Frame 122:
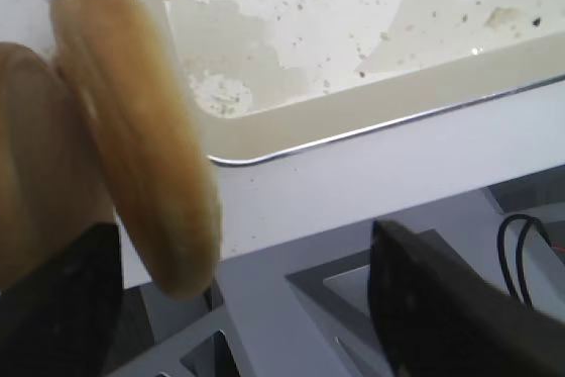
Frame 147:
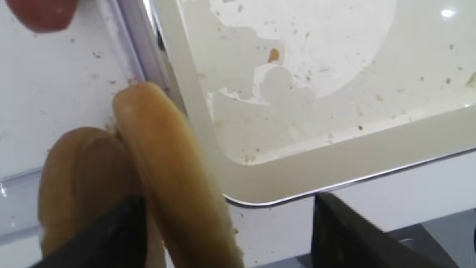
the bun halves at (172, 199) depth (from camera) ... 101 mm
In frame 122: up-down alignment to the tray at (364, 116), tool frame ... 8 mm up
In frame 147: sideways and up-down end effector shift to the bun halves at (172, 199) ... 16 mm to the left, 17 mm up
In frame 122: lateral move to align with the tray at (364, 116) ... 49 mm to the right
